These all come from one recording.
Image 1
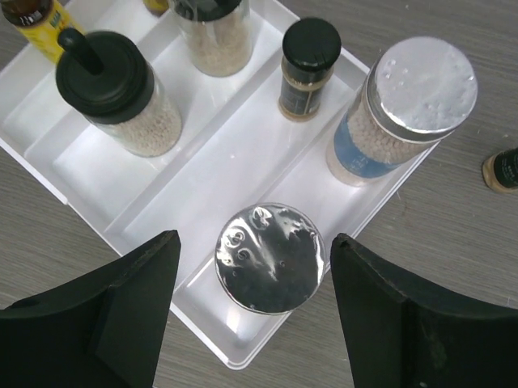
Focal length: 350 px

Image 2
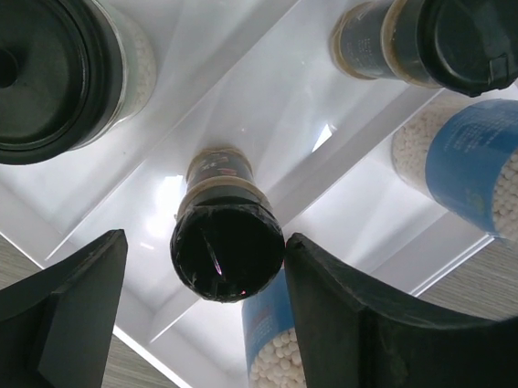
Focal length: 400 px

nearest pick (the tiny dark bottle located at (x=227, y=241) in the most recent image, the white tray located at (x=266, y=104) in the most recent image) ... the tiny dark bottle
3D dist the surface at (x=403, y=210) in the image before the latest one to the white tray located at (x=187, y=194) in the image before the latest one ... 0.207 m
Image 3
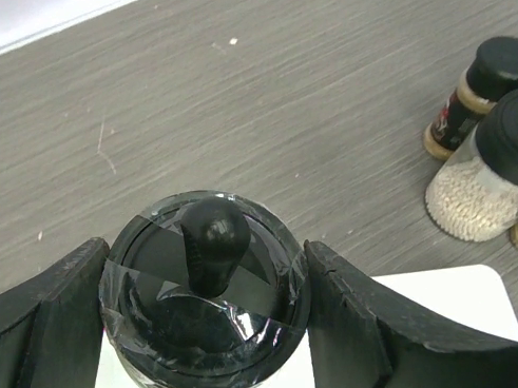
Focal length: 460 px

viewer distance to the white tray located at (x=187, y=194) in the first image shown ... 0.336 m
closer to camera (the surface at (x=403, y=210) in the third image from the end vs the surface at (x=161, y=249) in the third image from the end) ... the surface at (x=161, y=249) in the third image from the end
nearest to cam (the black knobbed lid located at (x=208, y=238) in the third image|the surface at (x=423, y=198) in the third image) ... the black knobbed lid located at (x=208, y=238) in the third image
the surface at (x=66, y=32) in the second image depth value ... 0.109 m
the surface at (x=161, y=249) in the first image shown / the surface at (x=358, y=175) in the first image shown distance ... 0.207 m
